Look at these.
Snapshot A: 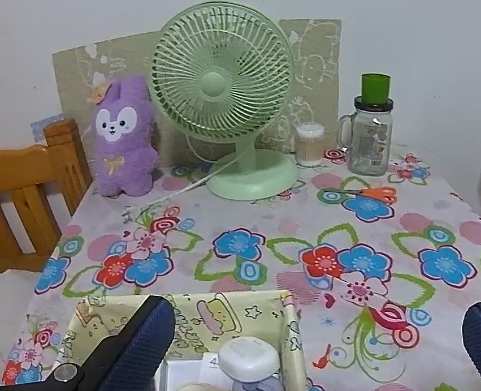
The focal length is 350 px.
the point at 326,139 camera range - 0.734 meters
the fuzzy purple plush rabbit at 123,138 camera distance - 0.611 meters
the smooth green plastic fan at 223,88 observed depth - 0.457 meters
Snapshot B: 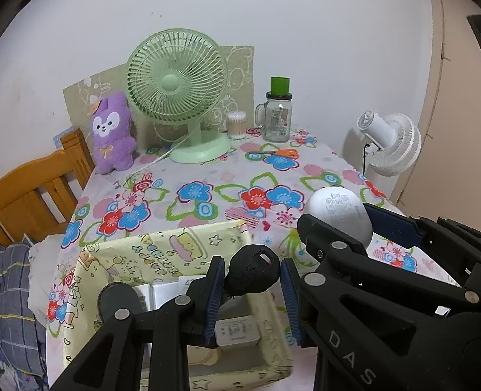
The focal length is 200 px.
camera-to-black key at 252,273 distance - 0.113 meters
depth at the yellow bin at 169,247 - 0.201 meters
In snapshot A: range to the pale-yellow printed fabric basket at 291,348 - 0.230 meters
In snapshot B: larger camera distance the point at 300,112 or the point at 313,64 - the point at 300,112
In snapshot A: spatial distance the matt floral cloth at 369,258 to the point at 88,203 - 0.530 meters
